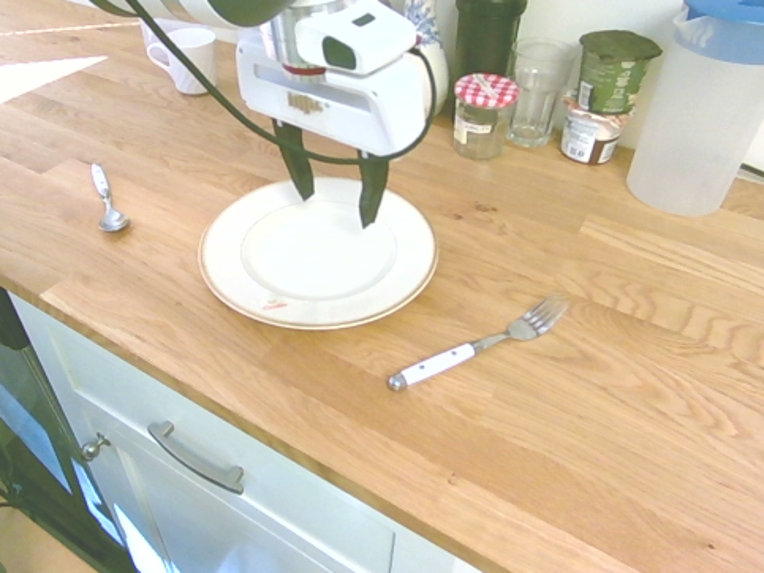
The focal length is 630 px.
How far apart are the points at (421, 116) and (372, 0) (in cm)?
9.9
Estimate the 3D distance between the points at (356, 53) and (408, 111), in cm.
6.2
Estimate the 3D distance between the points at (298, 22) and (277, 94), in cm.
10.8
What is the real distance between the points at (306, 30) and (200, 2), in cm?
10.1
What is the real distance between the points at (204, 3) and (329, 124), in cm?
17.6
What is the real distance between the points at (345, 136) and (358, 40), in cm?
9.9
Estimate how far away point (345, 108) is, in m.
0.52
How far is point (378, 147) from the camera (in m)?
0.52
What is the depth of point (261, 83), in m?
0.58
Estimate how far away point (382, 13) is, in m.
0.48
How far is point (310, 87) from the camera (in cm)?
53.9
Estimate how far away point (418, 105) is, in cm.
49.1
